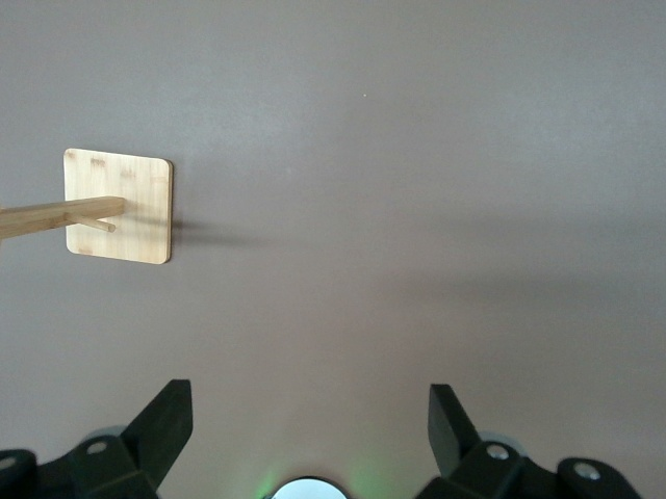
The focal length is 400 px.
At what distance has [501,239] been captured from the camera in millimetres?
596

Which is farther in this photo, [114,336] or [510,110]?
[114,336]

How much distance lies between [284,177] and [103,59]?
304 mm

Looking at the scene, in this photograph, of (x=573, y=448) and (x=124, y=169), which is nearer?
(x=124, y=169)

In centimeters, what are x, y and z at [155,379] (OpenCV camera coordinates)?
(-30.3, 21.2, 67.3)

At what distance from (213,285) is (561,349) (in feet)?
1.818

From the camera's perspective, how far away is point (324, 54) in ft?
1.814

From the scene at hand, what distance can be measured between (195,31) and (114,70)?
129 millimetres

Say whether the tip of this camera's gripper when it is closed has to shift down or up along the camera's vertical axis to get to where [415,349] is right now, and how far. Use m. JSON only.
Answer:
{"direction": "down", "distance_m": 0.090}

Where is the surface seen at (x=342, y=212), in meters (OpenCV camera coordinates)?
(0.010, -0.061, 0.598)

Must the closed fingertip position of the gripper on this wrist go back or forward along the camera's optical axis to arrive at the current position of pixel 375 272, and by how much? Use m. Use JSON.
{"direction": "forward", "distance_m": 0.451}

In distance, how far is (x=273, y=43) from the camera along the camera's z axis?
21.76 inches

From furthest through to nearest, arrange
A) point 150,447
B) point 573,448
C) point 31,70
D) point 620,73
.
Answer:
point 573,448 > point 31,70 > point 620,73 > point 150,447

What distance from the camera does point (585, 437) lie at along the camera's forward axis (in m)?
0.658

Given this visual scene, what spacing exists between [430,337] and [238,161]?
0.396 metres

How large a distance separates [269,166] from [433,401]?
49.8cm

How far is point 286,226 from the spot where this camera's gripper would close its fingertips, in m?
0.459

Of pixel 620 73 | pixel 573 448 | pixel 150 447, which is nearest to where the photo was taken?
pixel 150 447

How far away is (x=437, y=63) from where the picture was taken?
0.548 metres

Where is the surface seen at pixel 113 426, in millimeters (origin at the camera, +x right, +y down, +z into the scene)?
(-387, 301, 696)

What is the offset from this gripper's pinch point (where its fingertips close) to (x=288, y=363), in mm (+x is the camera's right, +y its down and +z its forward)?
(-67, 115, 490)

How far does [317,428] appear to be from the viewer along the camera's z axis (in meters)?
0.678

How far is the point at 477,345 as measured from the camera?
63.3 centimetres

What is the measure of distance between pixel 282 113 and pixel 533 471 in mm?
548

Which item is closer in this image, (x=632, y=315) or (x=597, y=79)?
(x=597, y=79)

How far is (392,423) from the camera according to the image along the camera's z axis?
0.669 meters

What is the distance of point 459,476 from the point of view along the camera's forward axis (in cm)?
9.4
